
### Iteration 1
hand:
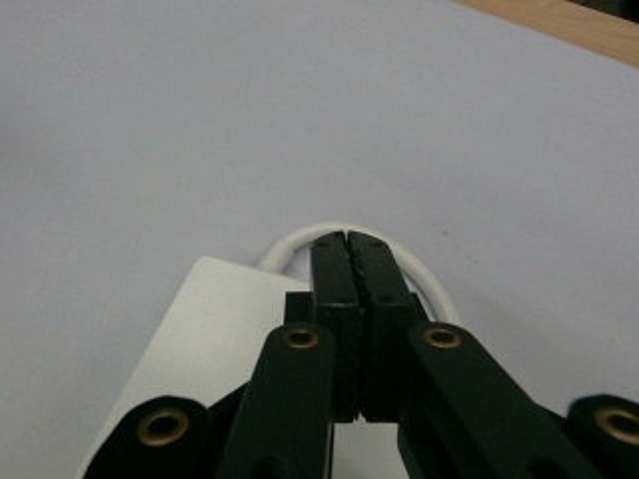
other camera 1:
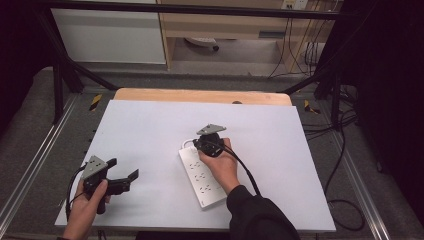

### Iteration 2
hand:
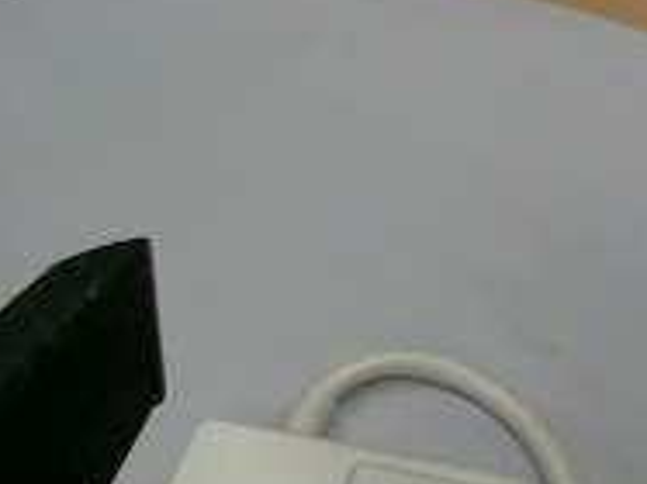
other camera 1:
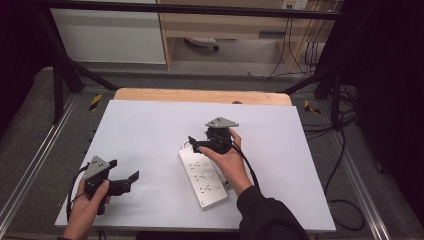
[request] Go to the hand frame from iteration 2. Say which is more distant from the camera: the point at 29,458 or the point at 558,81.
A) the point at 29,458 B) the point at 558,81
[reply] B) the point at 558,81
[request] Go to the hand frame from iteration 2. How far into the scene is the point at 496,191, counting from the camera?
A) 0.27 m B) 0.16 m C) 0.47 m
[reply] A) 0.27 m
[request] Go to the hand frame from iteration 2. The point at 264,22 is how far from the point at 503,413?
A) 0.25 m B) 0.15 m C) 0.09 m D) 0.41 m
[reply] A) 0.25 m
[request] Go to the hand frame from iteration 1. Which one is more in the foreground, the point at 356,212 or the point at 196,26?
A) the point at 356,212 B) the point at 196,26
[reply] A) the point at 356,212
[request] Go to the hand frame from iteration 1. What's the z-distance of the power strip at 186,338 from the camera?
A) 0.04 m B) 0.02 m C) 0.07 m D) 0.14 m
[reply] D) 0.14 m
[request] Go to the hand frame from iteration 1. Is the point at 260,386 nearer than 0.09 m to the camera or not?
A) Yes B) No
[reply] A) Yes
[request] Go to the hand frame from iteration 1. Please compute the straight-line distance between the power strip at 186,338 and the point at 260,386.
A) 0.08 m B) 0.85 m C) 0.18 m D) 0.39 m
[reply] A) 0.08 m
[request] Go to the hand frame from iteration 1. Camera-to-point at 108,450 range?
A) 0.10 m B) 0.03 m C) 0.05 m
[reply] C) 0.05 m
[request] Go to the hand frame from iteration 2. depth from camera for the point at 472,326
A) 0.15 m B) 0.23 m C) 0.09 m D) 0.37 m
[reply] B) 0.23 m
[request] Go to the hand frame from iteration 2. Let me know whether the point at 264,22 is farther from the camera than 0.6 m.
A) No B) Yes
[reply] A) No
